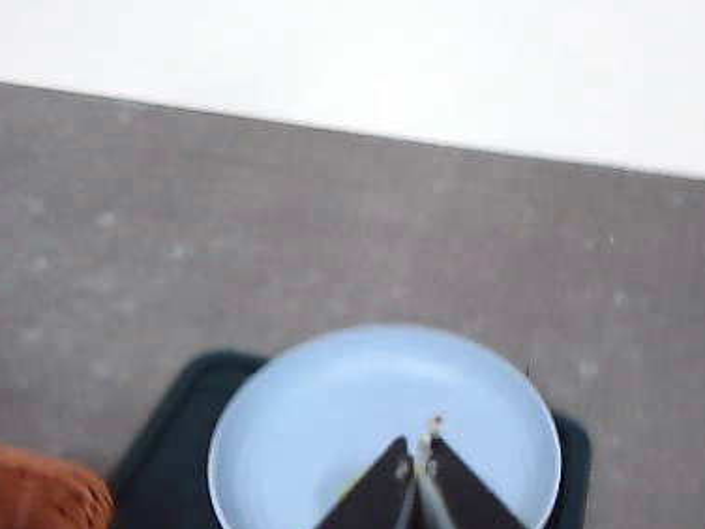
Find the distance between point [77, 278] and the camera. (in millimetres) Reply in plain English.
Point [77, 278] appears at a camera distance of 653 millimetres.
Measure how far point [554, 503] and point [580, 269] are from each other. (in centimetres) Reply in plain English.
The direct distance between point [554, 503] and point [580, 269] works out to 23.0 centimetres.
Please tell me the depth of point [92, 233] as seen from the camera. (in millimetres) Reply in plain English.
Seen from the camera, point [92, 233] lies at a depth of 698 millimetres.
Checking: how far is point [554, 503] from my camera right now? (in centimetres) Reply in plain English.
The range from the camera to point [554, 503] is 47.1 centimetres.
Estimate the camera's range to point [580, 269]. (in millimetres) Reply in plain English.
Measured from the camera, point [580, 269] is 647 millimetres away.
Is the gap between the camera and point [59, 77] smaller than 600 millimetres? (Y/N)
N
